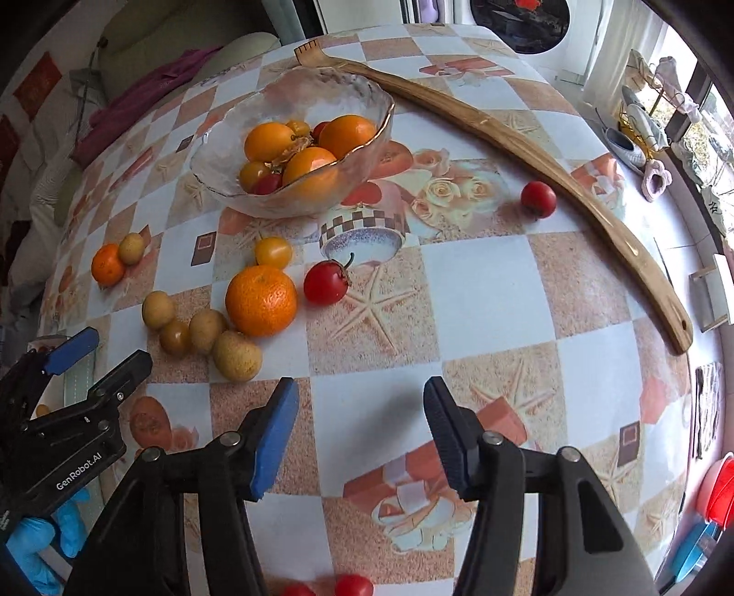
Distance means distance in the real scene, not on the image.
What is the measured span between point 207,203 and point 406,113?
173mm

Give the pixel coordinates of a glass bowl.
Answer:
[368, 98]

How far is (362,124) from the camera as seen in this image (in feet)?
0.45

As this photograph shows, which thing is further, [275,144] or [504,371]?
[275,144]

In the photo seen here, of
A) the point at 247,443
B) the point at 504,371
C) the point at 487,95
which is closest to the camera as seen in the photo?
the point at 247,443

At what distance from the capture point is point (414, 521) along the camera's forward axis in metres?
0.11

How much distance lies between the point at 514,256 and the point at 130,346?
0.900 feet

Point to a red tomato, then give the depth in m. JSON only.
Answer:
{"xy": [538, 198], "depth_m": 0.126}

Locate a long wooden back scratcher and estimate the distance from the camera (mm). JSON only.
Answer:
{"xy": [528, 151], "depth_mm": 143}

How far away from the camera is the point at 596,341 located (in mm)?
116

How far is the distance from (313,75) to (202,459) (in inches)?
9.04

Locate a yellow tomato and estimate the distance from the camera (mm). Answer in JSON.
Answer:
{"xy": [273, 251], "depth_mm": 144}

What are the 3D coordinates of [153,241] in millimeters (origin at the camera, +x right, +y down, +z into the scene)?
(-177, -62, 191)

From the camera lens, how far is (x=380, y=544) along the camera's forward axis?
10.9 centimetres

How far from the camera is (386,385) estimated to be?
0.432ft

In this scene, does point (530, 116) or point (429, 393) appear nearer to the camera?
point (429, 393)

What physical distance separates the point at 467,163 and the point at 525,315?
0.10 metres

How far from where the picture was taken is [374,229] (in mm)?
156

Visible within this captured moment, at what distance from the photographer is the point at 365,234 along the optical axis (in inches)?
6.13

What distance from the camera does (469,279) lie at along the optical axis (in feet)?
0.46

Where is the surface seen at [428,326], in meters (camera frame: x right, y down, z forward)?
(0.034, 0.006, 0.136)
